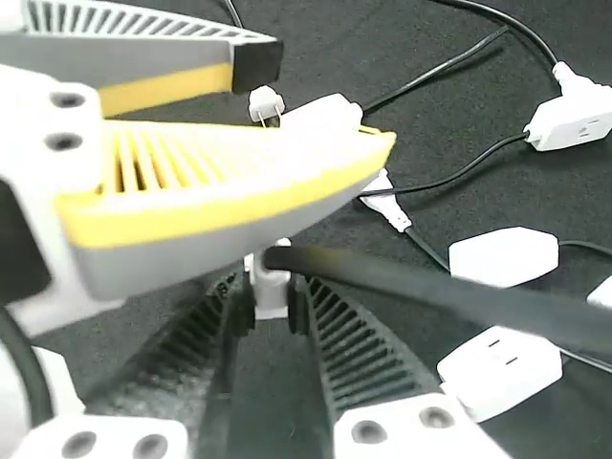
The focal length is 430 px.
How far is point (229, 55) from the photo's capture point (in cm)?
11.8

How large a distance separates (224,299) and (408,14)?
0.319m

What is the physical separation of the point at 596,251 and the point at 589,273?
1.5 centimetres

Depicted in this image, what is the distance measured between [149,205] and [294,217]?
0.024m

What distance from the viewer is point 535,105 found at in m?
0.298

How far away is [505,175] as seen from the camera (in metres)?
0.273

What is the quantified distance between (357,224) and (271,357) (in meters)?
0.093

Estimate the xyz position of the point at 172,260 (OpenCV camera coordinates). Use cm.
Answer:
(-1.9, 0.6, 6.5)

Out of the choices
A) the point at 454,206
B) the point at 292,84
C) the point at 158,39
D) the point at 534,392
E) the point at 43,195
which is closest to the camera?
the point at 43,195

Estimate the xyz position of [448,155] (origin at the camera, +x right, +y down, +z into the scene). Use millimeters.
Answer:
(96, -44, 283)

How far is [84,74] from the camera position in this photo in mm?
103

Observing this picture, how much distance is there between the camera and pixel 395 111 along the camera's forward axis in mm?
304

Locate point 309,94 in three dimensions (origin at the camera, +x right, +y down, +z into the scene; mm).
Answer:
(6, -94, 317)

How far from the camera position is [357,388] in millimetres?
87

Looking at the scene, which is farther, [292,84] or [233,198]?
[292,84]

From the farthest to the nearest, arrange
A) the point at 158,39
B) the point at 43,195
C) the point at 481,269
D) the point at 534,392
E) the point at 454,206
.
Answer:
the point at 454,206
the point at 481,269
the point at 534,392
the point at 158,39
the point at 43,195

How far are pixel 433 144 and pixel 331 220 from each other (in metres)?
0.088

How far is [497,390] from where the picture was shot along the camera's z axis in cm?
19.3

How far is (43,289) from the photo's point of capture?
0.065 meters

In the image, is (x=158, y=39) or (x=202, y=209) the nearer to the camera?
(x=202, y=209)

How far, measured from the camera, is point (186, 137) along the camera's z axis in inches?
2.91

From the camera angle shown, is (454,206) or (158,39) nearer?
(158,39)

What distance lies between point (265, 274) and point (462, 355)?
12.7 centimetres
